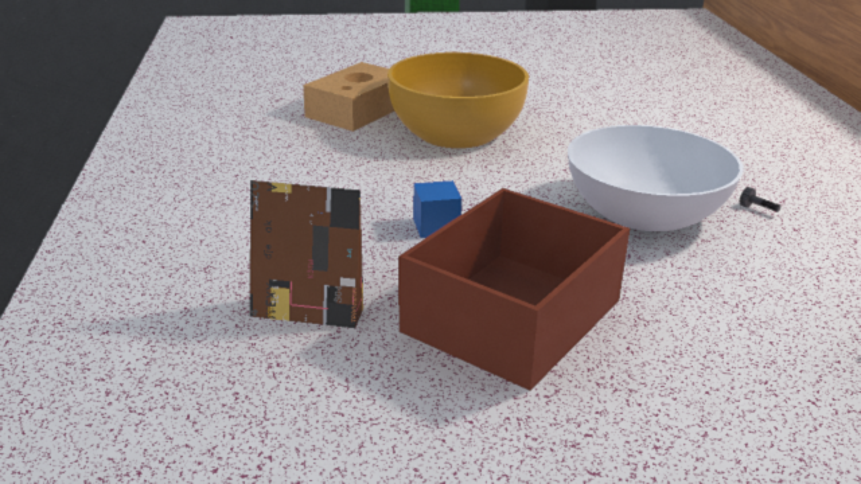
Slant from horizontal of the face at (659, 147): 68°
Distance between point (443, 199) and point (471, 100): 0.17 m
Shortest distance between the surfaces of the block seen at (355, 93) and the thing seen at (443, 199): 0.22 m
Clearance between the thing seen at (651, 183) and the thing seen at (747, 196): 0.03 m
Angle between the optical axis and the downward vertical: 60°
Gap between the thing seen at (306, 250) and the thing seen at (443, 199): 0.12 m
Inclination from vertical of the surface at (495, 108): 5°
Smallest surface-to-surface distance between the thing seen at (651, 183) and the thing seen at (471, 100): 0.10 m
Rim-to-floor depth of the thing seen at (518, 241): 0.06 m
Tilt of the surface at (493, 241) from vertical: 0°
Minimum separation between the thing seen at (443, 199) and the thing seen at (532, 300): 0.05 m
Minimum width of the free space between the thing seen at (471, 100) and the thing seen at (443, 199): 0.12 m
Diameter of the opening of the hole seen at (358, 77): 0.04 m
